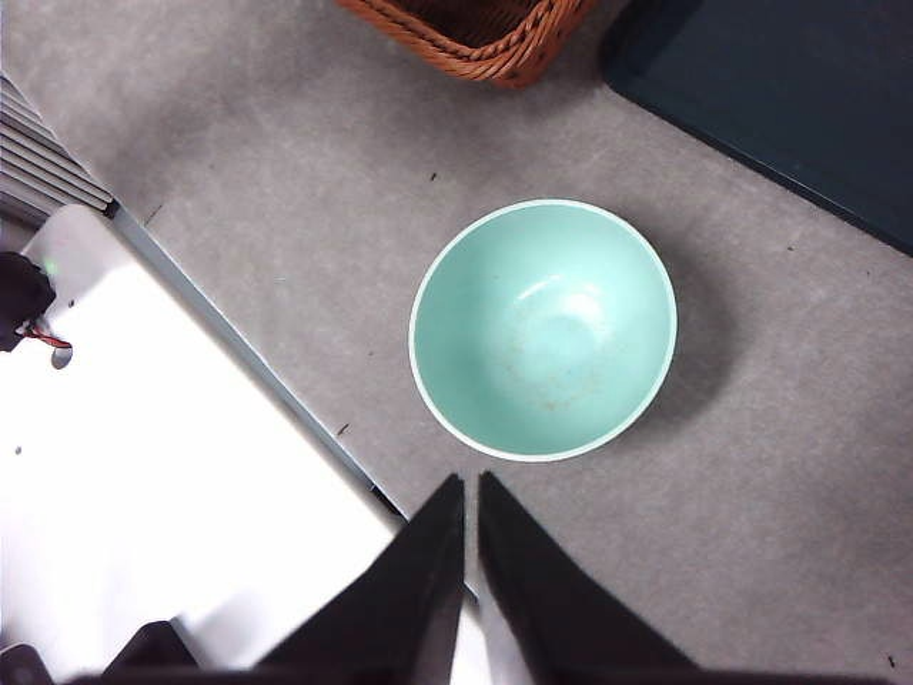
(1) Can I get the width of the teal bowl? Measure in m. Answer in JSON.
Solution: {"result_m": 0.117}
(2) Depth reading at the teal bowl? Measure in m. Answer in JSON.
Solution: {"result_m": 0.337}
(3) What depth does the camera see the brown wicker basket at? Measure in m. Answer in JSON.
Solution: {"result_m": 0.313}
